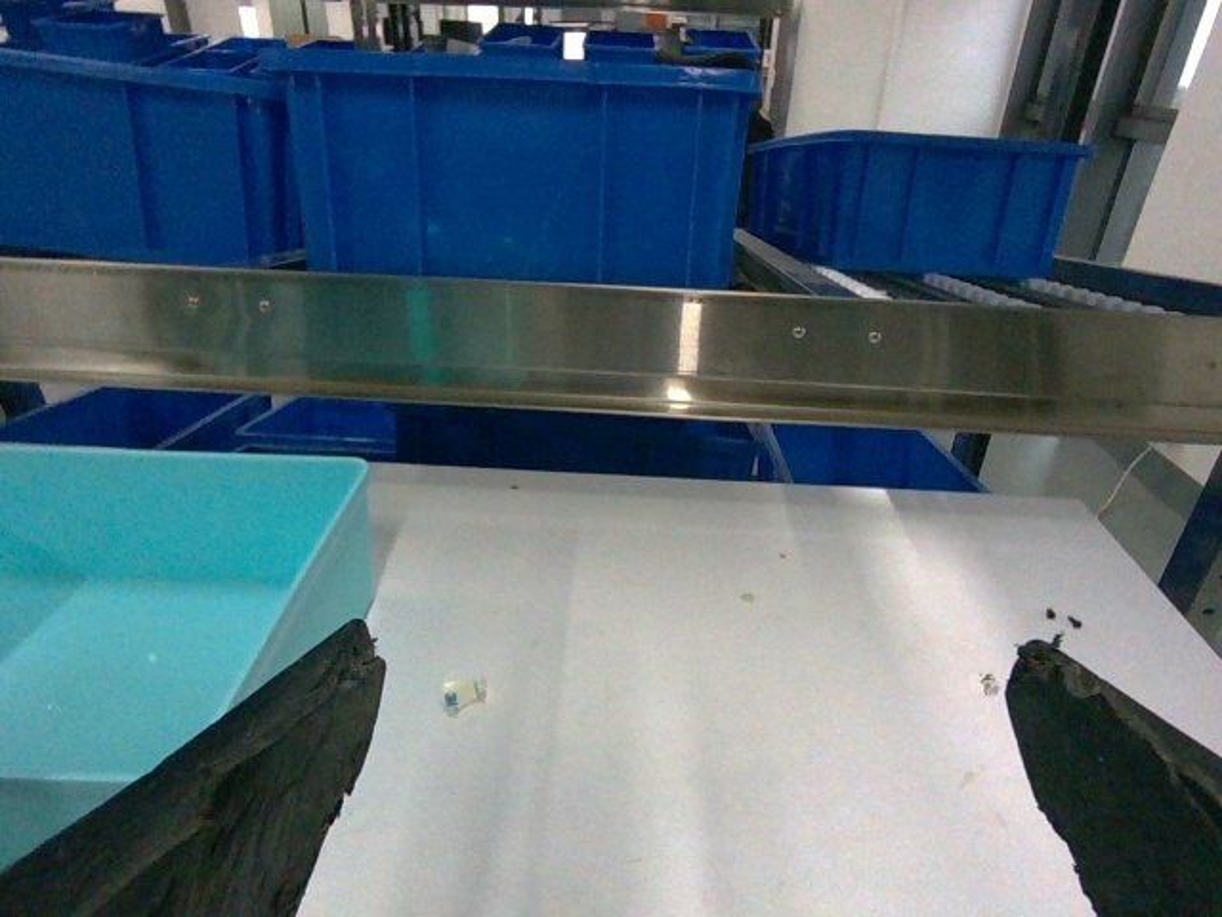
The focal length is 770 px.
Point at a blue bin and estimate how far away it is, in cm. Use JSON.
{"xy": [430, 170], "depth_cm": 55.9}
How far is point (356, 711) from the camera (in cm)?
9.2
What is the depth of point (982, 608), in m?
0.550
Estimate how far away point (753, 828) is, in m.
0.384
